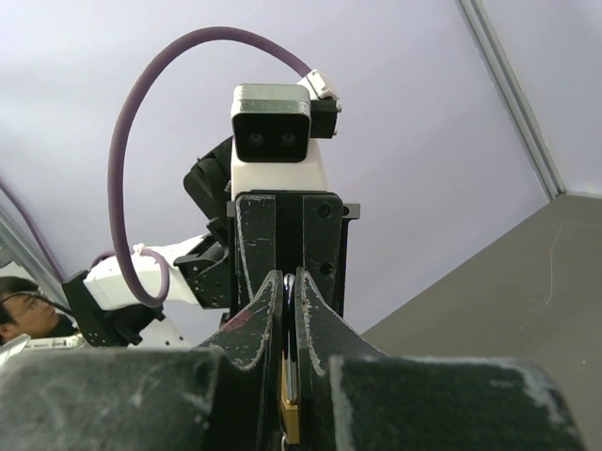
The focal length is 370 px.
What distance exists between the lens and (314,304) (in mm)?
106

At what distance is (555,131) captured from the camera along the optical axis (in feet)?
2.55

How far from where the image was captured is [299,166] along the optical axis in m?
0.22

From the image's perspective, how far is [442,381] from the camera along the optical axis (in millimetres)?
33

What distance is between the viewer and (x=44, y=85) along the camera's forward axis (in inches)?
26.47

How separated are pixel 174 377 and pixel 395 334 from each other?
0.76 m

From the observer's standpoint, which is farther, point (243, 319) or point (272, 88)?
point (272, 88)

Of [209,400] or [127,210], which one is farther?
[127,210]

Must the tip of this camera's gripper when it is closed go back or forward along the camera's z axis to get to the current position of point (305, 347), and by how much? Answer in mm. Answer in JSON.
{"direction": "back", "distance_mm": 72}

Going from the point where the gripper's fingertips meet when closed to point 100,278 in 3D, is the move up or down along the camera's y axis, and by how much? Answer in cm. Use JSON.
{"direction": "down", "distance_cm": 3.8}

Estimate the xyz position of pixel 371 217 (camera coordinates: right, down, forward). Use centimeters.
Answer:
(15.4, -2.5, 81.2)

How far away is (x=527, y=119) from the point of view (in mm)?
809

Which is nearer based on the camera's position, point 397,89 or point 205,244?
point 205,244

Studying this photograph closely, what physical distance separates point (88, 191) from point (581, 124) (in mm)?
970

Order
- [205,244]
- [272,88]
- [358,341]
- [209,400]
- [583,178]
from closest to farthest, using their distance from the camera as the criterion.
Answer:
[209,400], [358,341], [272,88], [205,244], [583,178]

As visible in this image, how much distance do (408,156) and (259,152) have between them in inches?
25.72

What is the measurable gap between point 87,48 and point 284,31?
0.37 metres

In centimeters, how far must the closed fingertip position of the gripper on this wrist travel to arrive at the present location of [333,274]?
4.9

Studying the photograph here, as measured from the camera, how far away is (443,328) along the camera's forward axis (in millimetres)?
670

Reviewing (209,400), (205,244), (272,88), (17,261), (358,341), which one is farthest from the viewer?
(17,261)

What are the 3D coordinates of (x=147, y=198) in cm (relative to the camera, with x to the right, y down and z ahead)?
(-30.7, -6.0, 73.5)

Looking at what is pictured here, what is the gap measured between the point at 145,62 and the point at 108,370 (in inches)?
30.91

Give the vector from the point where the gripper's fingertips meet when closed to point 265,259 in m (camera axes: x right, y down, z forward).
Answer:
(-0.015, -0.004, 0.044)

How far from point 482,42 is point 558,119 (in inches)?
8.87

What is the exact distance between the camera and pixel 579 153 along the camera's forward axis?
753 millimetres

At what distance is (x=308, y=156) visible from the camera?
0.22 metres

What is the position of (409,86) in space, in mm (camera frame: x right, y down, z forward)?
(230, -300, 774)
